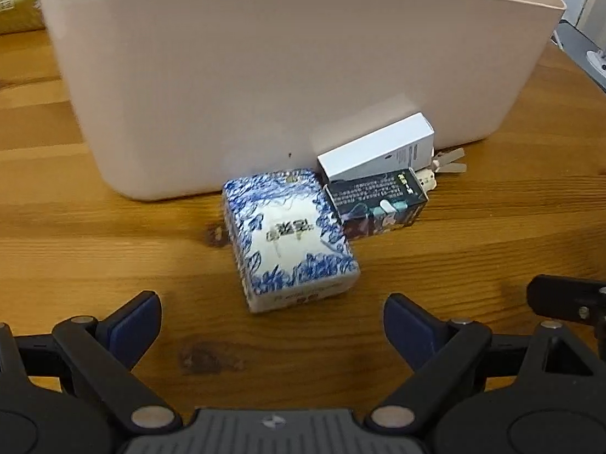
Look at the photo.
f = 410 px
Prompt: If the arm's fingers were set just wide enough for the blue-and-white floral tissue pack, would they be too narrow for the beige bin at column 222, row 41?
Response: yes

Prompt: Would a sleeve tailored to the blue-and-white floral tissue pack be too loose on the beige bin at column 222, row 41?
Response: no

